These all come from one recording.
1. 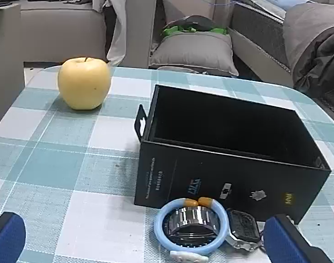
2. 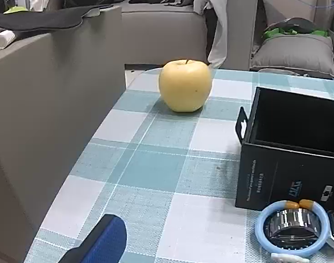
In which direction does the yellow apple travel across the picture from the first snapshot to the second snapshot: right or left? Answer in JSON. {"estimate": "right"}
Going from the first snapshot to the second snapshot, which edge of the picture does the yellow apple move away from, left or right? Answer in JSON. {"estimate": "left"}
